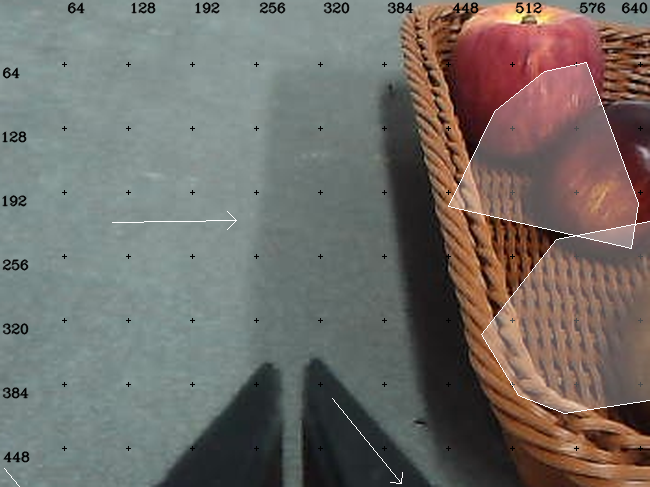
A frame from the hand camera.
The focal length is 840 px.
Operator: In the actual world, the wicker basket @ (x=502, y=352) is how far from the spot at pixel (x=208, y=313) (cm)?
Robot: 11.9
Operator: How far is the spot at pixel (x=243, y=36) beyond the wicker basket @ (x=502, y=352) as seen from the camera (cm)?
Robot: 28.1
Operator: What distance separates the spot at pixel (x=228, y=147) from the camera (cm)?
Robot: 39.6
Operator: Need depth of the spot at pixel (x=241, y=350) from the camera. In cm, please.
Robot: 29.0
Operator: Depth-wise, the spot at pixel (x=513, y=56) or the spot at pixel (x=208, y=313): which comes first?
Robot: spot at pixel (x=208, y=313)
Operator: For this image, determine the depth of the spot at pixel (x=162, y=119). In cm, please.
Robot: 40.7
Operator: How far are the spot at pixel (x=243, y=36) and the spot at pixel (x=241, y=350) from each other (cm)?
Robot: 26.8
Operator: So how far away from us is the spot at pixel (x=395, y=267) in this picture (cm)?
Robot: 34.3
